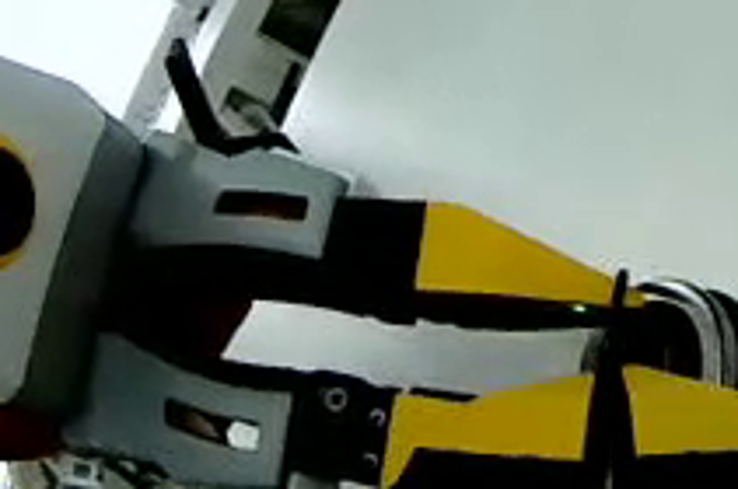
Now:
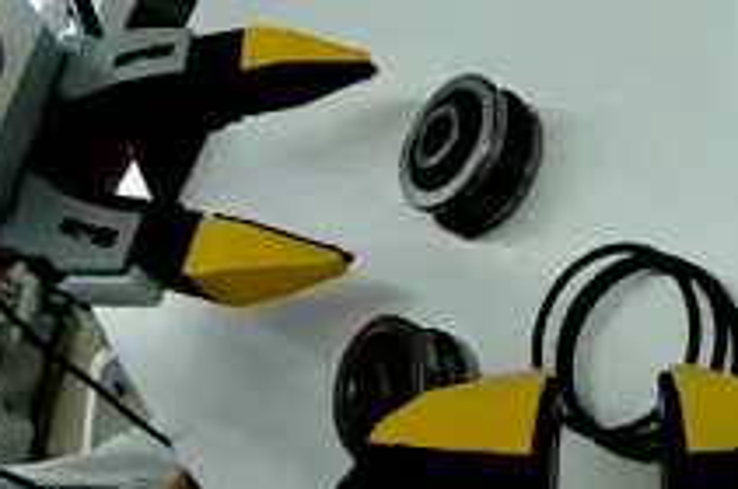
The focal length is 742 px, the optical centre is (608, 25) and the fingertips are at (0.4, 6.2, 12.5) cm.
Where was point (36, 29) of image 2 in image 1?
[92, 143]
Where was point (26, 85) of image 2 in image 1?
[73, 241]
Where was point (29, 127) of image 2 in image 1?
[88, 290]
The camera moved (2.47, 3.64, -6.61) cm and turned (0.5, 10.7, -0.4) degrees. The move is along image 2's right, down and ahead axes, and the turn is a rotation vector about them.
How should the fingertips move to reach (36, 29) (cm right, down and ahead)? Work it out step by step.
Same point in image 1: (92, 143)
Lens distortion: too large to triangulate
Estimated depth ≈ 20.5 cm
Right of the camera ≈ -20.2 cm
Down from the camera ≈ 0.2 cm
Offset = (right, down, depth) - fingertips = (-20.2, 0.2, 20.5) - (0.4, 6.2, 12.5) = (-20.6, -6.0, 8.0) cm
Between the fingers? no
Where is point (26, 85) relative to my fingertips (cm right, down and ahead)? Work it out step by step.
Same point in image 1: (73, 241)
Lens distortion: too large to triangulate
Estimated depth ≈ 19.6 cm
Right of the camera ≈ -20.0 cm
Down from the camera ≈ 2.1 cm
Offset = (right, down, depth) - fingertips = (-20.0, 2.1, 19.6) - (0.4, 6.2, 12.5) = (-20.4, -4.1, 7.1) cm
Between the fingers? no
